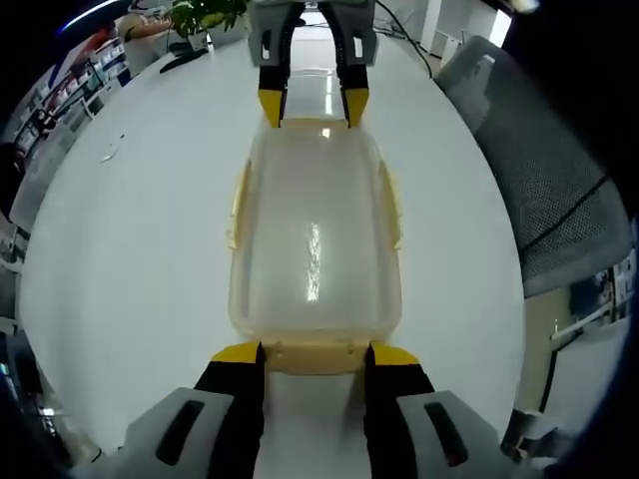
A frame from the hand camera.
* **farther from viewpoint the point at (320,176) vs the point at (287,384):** the point at (320,176)
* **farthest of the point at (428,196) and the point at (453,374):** the point at (428,196)
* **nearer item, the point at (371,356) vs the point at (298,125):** the point at (371,356)
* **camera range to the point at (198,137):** 19.4 cm
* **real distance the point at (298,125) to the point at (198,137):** 12.2 cm
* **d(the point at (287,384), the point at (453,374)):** 12.3 cm
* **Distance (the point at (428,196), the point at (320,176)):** 9.7 cm
